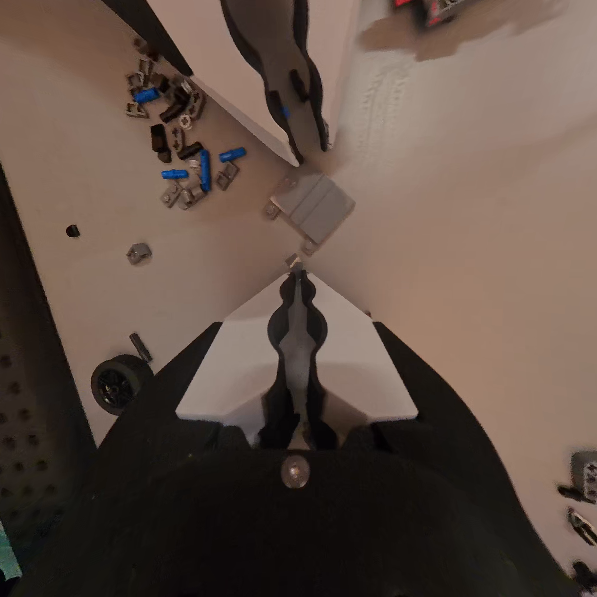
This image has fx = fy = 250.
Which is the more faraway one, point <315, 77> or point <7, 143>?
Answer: point <7, 143>
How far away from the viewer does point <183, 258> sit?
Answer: approximately 17.2cm
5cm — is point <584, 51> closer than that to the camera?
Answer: no
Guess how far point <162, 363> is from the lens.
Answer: approximately 18.7cm
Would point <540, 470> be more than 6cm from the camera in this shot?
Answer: yes
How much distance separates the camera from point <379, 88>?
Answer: approximately 13.8cm
